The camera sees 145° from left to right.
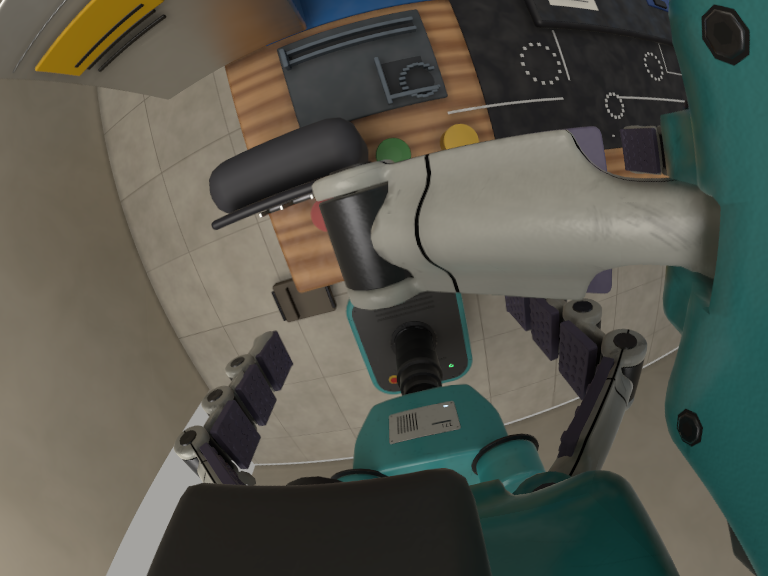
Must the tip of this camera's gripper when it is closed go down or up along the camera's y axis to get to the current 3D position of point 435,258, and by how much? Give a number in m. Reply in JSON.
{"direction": "up", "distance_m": 0.020}

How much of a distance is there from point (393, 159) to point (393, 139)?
3.8 cm

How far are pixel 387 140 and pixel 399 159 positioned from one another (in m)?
0.04

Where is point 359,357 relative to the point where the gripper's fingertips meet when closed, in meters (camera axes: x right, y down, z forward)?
(-0.133, 0.351, 1.422)

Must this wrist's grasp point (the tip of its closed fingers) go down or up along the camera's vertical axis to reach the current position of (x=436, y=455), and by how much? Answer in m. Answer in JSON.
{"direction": "down", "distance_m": 0.358}

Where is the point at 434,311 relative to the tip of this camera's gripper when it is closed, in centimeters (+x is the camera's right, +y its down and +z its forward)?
(19.9, 7.8, 105.4)

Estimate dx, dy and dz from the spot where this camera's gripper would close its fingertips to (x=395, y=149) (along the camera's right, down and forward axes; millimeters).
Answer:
(17, -267, 360)

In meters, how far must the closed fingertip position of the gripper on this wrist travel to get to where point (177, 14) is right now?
0.48

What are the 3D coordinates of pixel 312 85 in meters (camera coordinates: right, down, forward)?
(-0.131, -0.370, 0.457)

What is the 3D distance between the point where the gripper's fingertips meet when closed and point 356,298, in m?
0.10

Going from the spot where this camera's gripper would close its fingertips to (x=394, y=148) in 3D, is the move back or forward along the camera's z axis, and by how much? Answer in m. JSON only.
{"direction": "forward", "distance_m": 0.359}

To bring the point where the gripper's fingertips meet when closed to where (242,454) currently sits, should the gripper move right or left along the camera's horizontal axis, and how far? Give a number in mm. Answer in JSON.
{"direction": "left", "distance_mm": 56}

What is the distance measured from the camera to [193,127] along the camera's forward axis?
3.633 ft

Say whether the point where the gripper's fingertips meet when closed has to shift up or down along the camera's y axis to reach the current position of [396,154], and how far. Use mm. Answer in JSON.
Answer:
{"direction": "up", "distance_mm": 258}

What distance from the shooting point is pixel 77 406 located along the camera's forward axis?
731 mm

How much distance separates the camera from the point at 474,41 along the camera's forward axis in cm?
42.5

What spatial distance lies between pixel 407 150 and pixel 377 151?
2.15 inches

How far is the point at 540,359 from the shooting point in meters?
1.60

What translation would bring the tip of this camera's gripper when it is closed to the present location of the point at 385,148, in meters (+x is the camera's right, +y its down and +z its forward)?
(-0.001, -0.269, 0.360)

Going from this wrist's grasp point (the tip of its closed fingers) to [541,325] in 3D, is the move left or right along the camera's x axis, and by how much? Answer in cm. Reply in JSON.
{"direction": "right", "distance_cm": 5.6}
